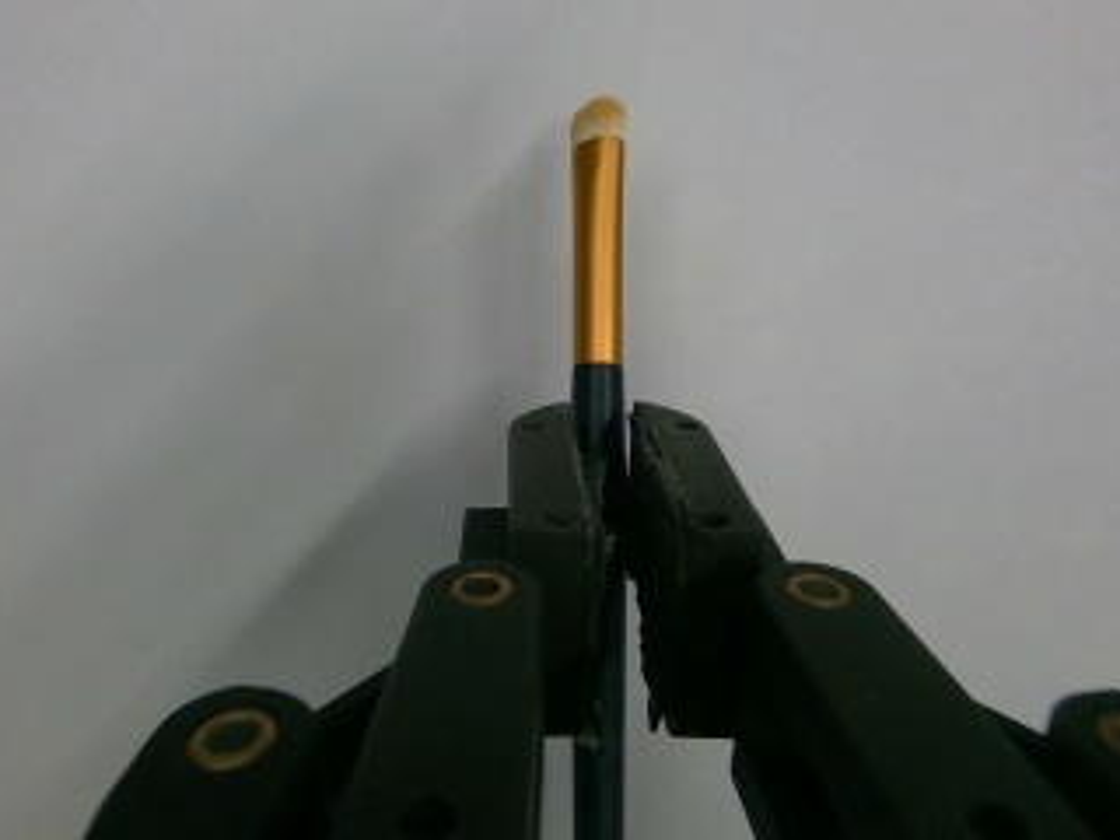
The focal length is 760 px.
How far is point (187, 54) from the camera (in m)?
0.141
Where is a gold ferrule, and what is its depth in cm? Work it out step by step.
Location: (596, 225)
Opposite edges: (596, 138), (596, 362)
Apparent size = 362 − 138 = 224 px
Actual size ≈ 2.8 cm
Depth = focal length × actual size ÷ apparent size = 760 × 2.8 ÷ 224 = 9.5 cm
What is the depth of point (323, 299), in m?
0.132
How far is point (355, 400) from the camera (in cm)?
12.9
